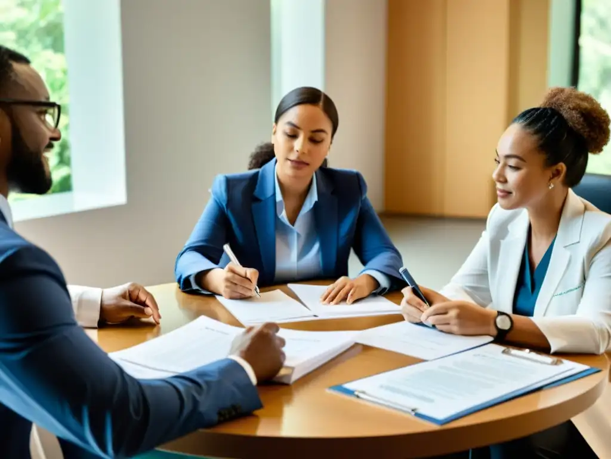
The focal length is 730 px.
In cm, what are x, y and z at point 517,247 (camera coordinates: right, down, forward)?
(60, 5, 209)

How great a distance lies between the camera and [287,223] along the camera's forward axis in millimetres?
2402

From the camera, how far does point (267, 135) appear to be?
488cm

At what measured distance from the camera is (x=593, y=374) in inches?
57.9

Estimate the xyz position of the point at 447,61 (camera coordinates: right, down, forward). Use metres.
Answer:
(1.23, -1.46, 6.38)

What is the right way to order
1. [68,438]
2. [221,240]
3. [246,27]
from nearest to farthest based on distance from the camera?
[68,438]
[221,240]
[246,27]

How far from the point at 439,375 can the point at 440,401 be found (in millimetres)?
132

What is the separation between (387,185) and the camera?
22.1 feet

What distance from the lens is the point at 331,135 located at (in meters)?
2.52

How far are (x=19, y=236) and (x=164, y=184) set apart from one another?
3053mm

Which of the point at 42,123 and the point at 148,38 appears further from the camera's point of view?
the point at 148,38

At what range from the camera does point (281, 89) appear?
5.62 m

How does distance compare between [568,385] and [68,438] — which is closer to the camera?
[68,438]

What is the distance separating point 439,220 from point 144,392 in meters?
5.56

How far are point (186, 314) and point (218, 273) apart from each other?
212 millimetres

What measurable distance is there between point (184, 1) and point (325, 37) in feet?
5.94

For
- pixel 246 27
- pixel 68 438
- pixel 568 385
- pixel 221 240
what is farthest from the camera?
pixel 246 27

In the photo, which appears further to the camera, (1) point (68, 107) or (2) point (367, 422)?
(1) point (68, 107)

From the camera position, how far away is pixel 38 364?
99 cm

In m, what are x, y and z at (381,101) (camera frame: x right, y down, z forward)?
(0.69, -1.15, 6.64)

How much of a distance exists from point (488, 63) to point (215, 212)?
4.47m

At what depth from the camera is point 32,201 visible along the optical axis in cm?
355

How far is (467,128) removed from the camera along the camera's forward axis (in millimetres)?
6387
